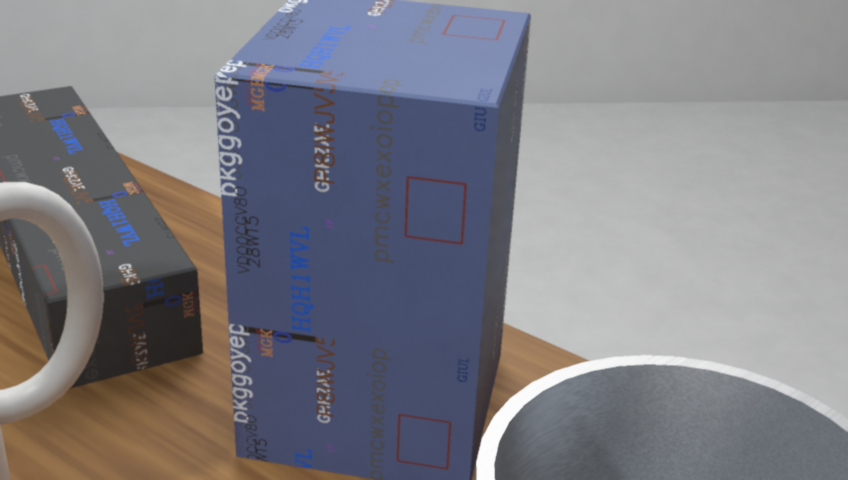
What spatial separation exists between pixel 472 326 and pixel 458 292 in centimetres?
1.1

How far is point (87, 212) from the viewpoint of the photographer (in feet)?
1.335

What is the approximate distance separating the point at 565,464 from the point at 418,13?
15.1 centimetres

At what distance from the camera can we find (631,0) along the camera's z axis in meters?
2.655

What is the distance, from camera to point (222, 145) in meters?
0.296

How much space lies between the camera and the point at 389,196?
293mm

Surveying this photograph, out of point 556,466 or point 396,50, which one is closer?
point 556,466

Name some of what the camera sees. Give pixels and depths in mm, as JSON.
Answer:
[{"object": "box", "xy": [369, 231], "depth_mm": 300}]

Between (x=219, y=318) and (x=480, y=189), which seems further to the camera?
(x=219, y=318)

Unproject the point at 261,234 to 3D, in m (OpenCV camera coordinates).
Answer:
(-0.044, -0.002, 0.307)

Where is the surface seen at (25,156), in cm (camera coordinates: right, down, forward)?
(-15.7, -3.3, 44.4)

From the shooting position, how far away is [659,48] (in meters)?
2.725

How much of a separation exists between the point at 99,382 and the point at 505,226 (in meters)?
0.148

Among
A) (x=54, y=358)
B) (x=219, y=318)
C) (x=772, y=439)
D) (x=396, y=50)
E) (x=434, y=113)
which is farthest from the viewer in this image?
(x=219, y=318)

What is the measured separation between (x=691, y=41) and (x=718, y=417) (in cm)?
260.8

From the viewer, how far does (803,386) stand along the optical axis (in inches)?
70.61

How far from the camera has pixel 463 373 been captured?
31.6 centimetres

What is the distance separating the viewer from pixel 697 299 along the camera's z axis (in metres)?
2.007
